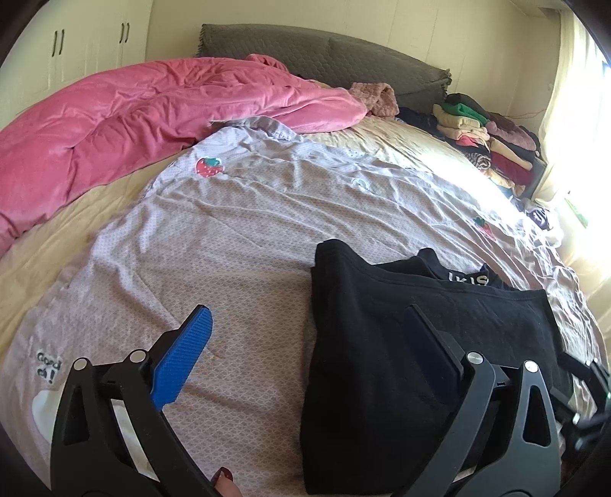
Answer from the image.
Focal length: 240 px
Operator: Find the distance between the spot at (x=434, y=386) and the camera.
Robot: roughly 67 mm
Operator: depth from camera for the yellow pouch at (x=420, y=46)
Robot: This photo doesn't show any yellow pouch.
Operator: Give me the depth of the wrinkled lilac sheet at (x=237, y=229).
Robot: roughly 268 mm
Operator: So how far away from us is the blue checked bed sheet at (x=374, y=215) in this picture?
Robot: This image doesn't seem to have a blue checked bed sheet in it.
